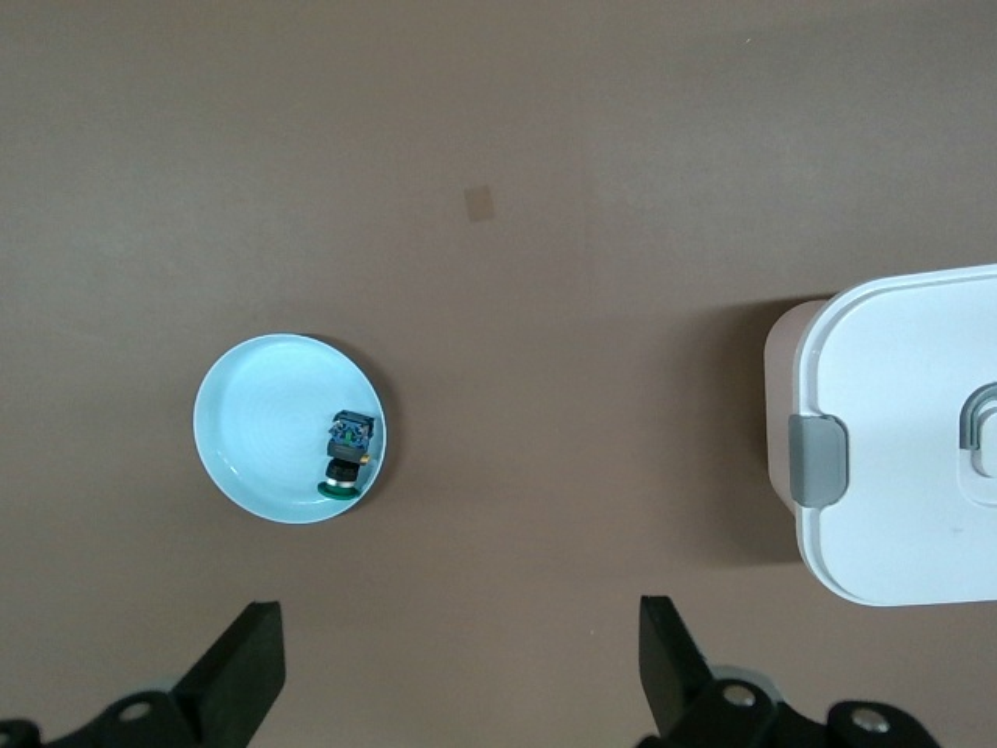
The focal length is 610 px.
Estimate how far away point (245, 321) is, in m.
0.573
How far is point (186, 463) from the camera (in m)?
0.601
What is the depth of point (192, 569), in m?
0.623
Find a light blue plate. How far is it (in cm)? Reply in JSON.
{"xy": [271, 396], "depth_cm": 58.2}
